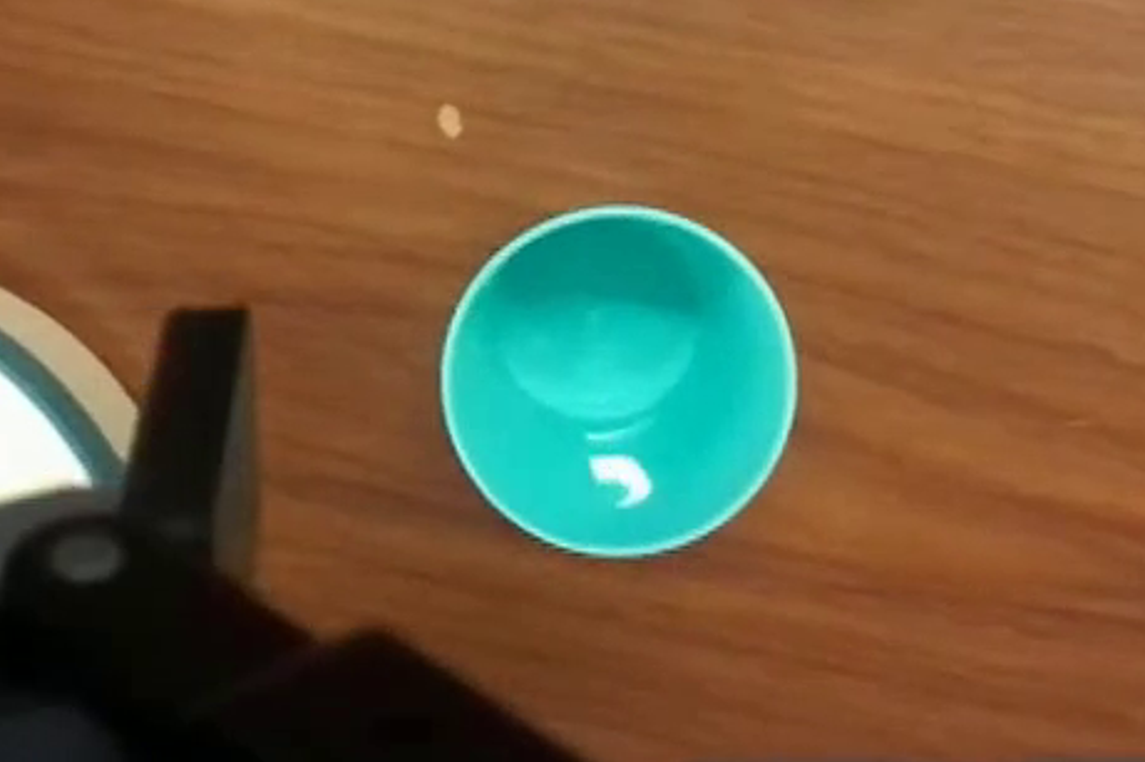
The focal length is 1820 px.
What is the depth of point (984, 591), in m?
0.317
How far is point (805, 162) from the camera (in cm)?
31.8
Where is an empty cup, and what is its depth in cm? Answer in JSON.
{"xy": [612, 398], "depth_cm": 32.0}
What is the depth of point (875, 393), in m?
0.317
